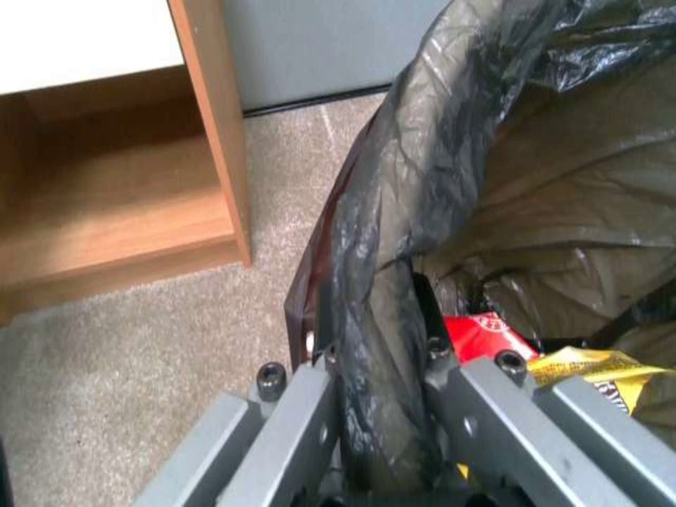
Operator: Need depth of the spot at <324, 41> from the camera.
Robot: 70.4 cm
Operator: Tell me how far into the scene the spot at <188, 236> sits, measured from the camera.
Robot: 52.6 cm
Operator: Next: the spot at <278, 35> or the spot at <153, 327>, which is closer to the camera?
Robot: the spot at <153, 327>
Operator: What's the range from the camera to the spot at <38, 184>?
Robot: 58.5 cm
Operator: Give me the range from the camera to the spot at <124, 309>.
Robot: 55.1 cm
Operator: How far is it from the spot at <124, 309> over to the spot at <153, 327>?
Robot: 6.2 cm
